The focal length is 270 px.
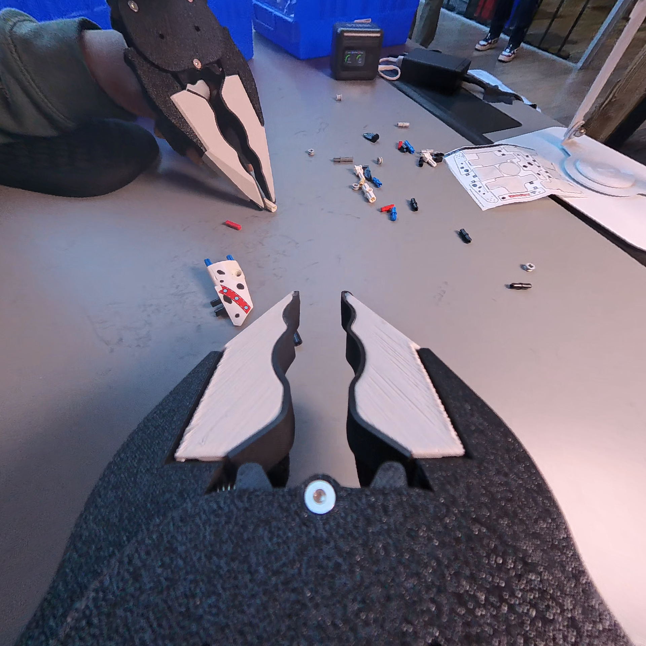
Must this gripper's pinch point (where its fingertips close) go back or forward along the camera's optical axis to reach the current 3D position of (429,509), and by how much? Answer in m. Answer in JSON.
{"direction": "back", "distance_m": 0.103}

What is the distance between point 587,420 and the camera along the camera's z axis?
17.6cm

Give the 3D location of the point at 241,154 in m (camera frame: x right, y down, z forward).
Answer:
(-0.079, -0.165, 0.265)

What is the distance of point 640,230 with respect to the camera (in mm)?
279

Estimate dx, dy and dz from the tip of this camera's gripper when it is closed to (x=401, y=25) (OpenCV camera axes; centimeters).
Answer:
(15.7, -58.2, 39.0)

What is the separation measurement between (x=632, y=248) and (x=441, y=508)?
0.376m

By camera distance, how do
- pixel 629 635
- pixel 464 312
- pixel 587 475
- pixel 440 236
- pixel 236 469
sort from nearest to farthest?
pixel 236 469 < pixel 629 635 < pixel 587 475 < pixel 464 312 < pixel 440 236

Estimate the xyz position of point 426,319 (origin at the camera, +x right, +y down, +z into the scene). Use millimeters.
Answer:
(81, -3, 212)

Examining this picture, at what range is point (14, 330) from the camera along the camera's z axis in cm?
18.8

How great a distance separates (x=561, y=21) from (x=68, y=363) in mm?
5429

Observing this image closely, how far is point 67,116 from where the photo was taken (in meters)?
0.260

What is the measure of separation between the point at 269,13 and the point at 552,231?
1.957 feet

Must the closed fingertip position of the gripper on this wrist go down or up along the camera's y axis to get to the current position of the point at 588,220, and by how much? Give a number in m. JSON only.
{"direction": "up", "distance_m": 0.095}

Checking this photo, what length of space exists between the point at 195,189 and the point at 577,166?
0.447 m

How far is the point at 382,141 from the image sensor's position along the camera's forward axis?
1.168 ft

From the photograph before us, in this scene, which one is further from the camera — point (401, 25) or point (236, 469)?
point (401, 25)

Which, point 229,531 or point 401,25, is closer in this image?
point 229,531

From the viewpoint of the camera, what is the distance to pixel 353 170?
317 millimetres

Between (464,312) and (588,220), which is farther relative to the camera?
(588,220)

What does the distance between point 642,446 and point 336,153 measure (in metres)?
0.377

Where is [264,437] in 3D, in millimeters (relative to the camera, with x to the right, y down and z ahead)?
(-14, 28, 67)

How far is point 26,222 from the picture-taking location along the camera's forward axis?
243mm

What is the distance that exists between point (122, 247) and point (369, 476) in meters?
0.264

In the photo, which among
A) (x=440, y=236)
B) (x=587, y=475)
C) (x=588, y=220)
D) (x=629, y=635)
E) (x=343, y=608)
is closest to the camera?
(x=343, y=608)

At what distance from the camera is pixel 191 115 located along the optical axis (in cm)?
21.6

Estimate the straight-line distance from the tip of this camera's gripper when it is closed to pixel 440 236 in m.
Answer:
0.175

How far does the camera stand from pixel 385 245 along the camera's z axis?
253 millimetres
